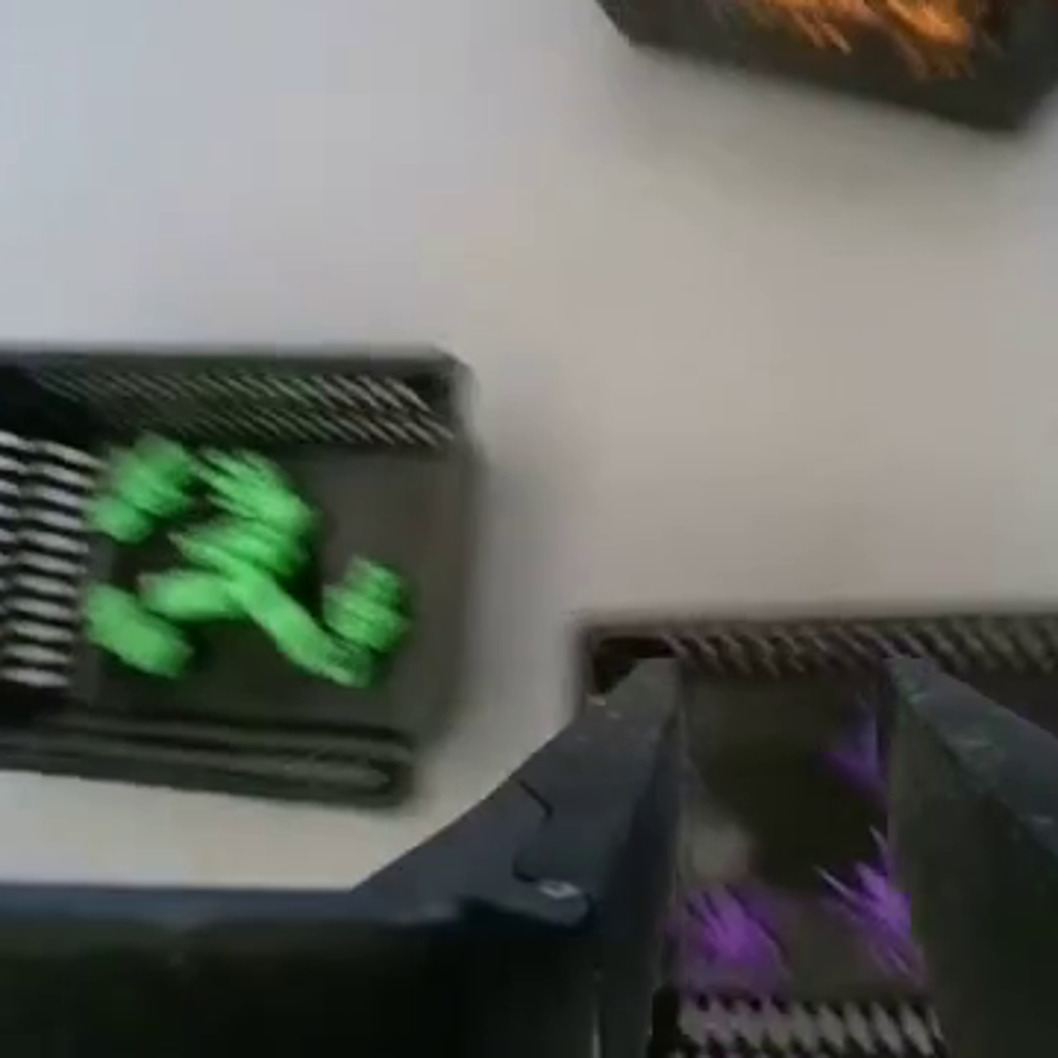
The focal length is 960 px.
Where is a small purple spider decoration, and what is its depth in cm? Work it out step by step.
Position in the image: (727, 936)
Endpoints: (730, 889), (730, 985)
Size in pixels = 985 - 889 = 96 px
Real size ≈ 2.4 cm
Depth = focal length × real size / size in pixels = 960 × 2.4 / 96 = 24.0 cm
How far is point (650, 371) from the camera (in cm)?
28.4
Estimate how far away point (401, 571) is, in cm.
28.3
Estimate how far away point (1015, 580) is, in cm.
25.9
